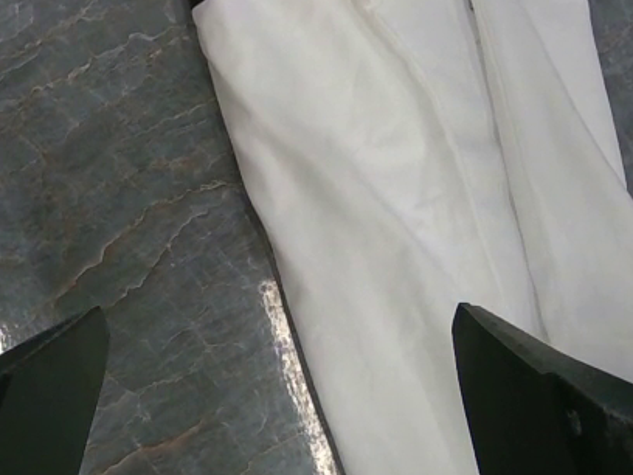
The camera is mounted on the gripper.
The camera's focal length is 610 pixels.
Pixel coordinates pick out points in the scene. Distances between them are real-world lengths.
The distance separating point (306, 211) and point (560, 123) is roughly 17.9cm.
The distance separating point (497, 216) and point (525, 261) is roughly 3.3cm.
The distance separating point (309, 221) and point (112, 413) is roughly 13.5cm.
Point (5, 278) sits 27.2cm from the camera.
